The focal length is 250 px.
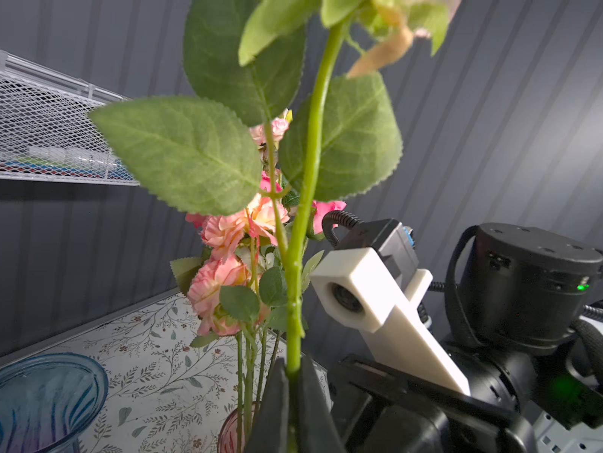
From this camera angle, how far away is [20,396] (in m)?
0.23

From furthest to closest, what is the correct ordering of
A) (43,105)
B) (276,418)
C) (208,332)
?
(43,105) > (208,332) > (276,418)

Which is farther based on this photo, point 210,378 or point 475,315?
point 210,378

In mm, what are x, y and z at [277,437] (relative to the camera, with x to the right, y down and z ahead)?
(-6, 48, 61)

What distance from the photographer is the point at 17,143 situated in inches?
12.34

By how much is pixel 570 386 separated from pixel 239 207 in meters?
0.24

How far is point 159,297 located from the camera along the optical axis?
0.72 meters

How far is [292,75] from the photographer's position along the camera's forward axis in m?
0.07

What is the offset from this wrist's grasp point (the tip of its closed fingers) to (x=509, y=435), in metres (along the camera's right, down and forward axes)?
(0.085, 0.025, 0.008)

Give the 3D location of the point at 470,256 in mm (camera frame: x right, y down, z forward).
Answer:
(112, 18, 173)

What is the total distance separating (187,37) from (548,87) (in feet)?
2.40

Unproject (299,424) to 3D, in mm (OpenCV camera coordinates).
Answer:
(-1, 49, 67)

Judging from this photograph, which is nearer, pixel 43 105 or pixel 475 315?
pixel 475 315

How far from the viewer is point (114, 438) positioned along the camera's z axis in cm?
39.1

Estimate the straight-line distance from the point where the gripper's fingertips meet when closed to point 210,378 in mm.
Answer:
560

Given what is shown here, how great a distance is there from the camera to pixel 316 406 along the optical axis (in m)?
0.07

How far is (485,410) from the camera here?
11.2cm

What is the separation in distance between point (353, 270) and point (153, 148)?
3.27 inches

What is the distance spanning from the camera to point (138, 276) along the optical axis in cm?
65.5

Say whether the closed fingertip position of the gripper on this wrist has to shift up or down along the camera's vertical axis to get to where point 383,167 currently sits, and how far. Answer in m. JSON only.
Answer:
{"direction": "up", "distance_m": 0.068}

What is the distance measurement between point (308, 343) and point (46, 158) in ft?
2.37

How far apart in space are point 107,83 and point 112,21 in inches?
3.52

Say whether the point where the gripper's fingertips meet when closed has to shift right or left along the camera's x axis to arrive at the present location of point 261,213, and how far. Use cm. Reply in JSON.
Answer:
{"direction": "left", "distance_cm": 2.8}

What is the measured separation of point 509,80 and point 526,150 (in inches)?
5.57

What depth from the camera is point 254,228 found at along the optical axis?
0.20 meters

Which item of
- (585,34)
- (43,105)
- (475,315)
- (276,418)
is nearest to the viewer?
(276,418)

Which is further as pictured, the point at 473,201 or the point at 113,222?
the point at 473,201
